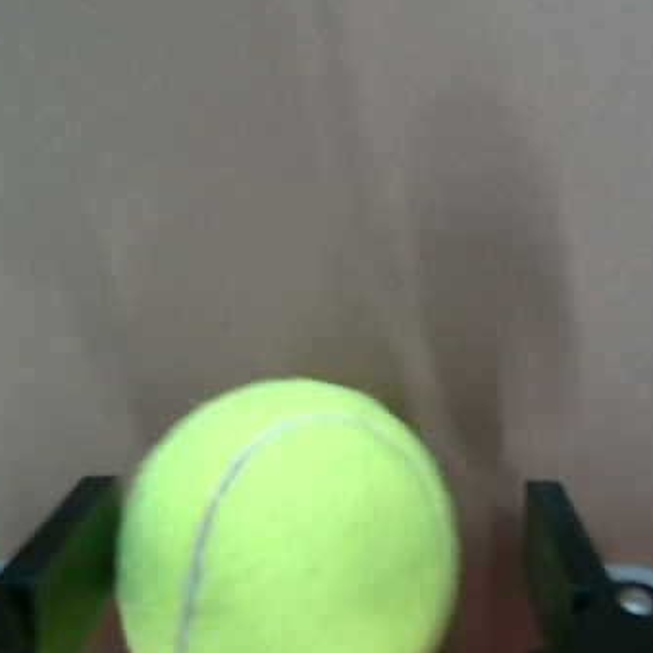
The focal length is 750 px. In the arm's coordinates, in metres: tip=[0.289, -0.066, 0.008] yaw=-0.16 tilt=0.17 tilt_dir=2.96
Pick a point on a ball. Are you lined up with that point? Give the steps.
Ball: pixel (286, 532)
Going straight down, the gripper lands at: (329, 503)
Gap right in the picture: about 0.002 m
Gap up in the picture: about 0.013 m (measured parallel to the ground, though from here the point appears below the landing spot)
Picture right, in the arm's axes = (cos(yaw), sin(yaw)) = (cos(-0.16), sin(-0.16)) = (0.987, -0.159)
Picture up, in the arm's axes = (-sin(yaw), cos(yaw)) = (0.159, 0.987)
Move = gap right * picture right + gap up * picture up = 0.002 * (0.987, -0.159) + 0.013 * (0.159, 0.987) = (0.004, 0.013) m
New position = tip + move = (0.289, -0.066) + (0.004, 0.013) = (0.293, -0.053) m
Length of the move = sqrt(0.004^2 + 0.013^2) = 0.014 m
Lined up (within 0.02 m)? 0.014 < 0.02, so yes
